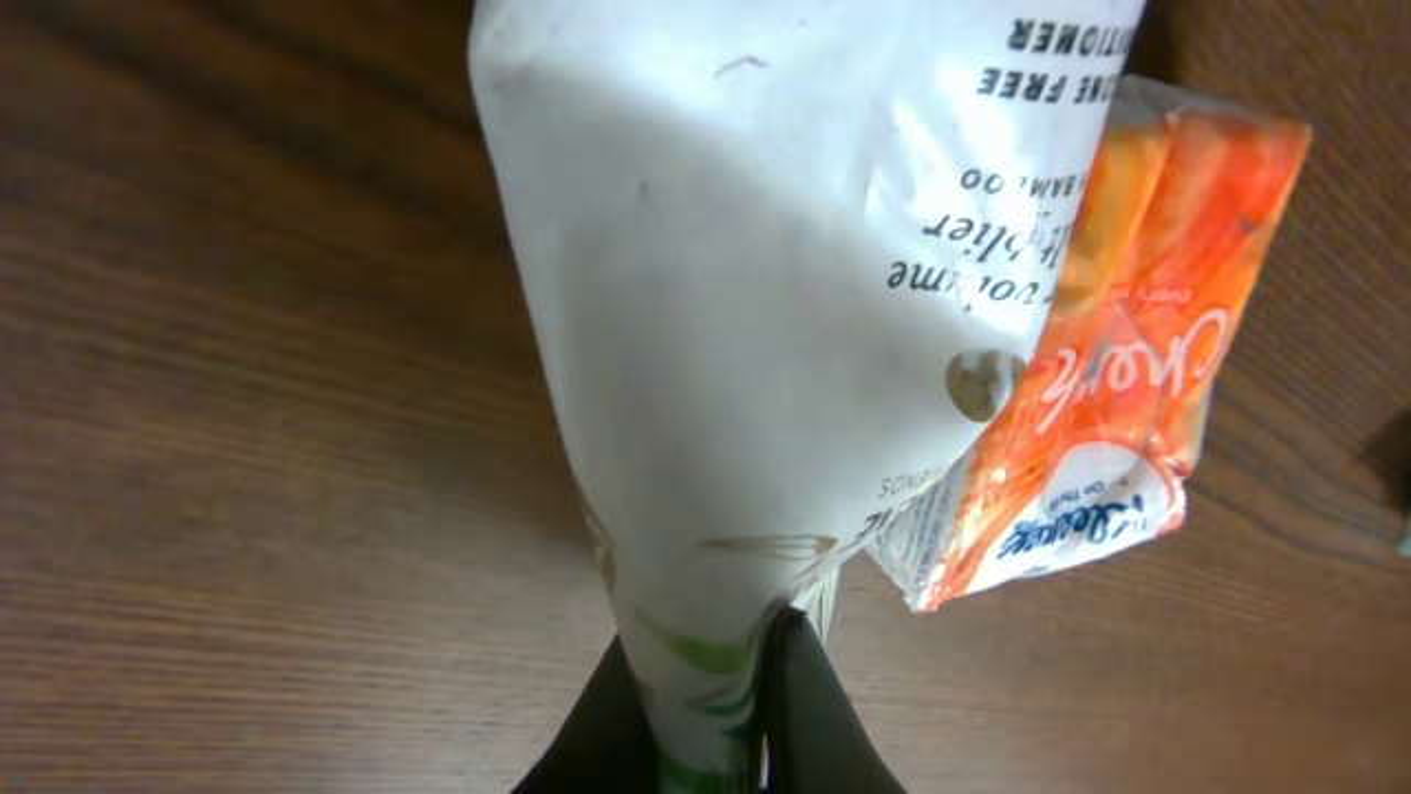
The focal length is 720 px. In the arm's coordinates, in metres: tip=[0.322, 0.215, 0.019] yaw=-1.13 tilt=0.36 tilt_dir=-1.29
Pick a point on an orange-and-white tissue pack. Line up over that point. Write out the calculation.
Orange-and-white tissue pack: at (1061, 492)
Going straight down, the gripper lands at: (639, 532)
Error right in the picture ≈ 0.065 m
Error up in the picture ≈ 0.007 m
Picture right, in the arm's axes = (cos(yaw), sin(yaw)) = (cos(-1.13), sin(-1.13)) = (0.427, -0.904)
Picture up, in the arm's axes = (-sin(yaw), cos(yaw)) = (0.904, 0.427)
Move = error right · picture right + error up · picture up = 0.065 · (0.427, -0.904) + 0.007 · (0.904, 0.427) = (0.034, -0.056) m
Goal = tip + move = (0.322, 0.215) + (0.034, -0.056) = (0.356, 0.159) m
Length of the move = √(0.034² + (-0.056)²) = 0.066 m
Lined up before the move (within 0.02 m)? 0.066 ≥ 0.02, so no
